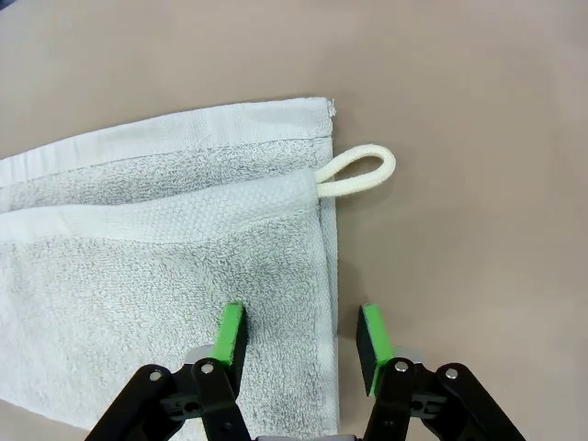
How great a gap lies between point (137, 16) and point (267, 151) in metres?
0.102

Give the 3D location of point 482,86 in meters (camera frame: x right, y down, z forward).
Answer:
(0.087, -0.066, 0.129)

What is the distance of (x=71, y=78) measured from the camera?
0.139 metres

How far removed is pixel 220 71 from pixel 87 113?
7.6 cm

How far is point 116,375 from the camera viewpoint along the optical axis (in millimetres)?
167

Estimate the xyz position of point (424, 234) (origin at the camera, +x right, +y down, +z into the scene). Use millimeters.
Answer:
(59, 3, 145)

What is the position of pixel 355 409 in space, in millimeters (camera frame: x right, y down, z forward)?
(34, 102, 167)

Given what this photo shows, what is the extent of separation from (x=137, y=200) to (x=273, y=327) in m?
0.091

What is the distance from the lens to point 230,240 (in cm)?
14.9

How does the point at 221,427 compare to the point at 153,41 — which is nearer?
the point at 221,427

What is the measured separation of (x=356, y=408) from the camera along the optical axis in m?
0.167

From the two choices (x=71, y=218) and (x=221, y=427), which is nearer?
(x=221, y=427)

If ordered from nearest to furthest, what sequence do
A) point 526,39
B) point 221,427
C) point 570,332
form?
1. point 221,427
2. point 526,39
3. point 570,332

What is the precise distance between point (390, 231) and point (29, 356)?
251 millimetres

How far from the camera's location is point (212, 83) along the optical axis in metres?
0.137

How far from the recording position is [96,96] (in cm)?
14.1

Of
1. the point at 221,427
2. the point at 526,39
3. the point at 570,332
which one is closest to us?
the point at 221,427

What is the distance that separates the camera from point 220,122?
0.139 meters

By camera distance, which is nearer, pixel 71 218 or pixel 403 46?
pixel 403 46

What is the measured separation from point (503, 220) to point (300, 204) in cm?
9.9

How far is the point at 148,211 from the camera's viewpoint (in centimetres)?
14.5

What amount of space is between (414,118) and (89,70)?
16.4 cm

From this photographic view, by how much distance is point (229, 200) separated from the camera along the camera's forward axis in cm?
14.4
